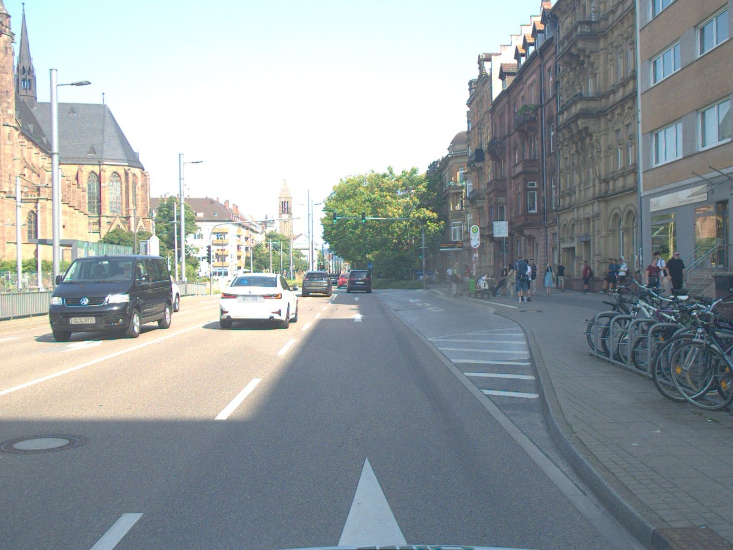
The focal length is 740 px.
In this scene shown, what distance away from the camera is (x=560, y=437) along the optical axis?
22.1 feet

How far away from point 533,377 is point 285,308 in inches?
384

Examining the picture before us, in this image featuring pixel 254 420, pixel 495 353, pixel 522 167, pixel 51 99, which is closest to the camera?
pixel 254 420

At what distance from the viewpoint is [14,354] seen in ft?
47.0

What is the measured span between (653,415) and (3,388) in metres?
7.85

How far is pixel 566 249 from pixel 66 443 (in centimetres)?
4390

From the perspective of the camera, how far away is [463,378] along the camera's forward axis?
10577mm

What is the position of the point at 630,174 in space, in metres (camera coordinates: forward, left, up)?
(35.19, -12.64, 4.59)

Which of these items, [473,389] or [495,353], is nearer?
[473,389]

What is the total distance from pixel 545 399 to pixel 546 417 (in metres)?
0.85

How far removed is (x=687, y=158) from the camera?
29.3 metres

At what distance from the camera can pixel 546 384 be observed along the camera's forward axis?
9000 mm

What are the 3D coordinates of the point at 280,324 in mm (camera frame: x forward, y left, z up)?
(19208, 2225, -1216)

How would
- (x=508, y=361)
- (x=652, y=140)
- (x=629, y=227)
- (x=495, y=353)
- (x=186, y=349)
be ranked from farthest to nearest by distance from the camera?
(x=629, y=227) > (x=652, y=140) > (x=186, y=349) > (x=495, y=353) > (x=508, y=361)

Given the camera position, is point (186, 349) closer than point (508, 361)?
No

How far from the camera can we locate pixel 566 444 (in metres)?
6.38

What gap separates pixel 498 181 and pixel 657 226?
30.2 meters

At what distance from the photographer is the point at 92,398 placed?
8.87 m

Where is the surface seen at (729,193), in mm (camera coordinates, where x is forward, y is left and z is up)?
(26232, -12967, 2778)

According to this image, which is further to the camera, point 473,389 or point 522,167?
point 522,167

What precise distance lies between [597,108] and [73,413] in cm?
3625

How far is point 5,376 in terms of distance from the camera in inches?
430

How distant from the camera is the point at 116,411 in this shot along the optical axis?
7960mm
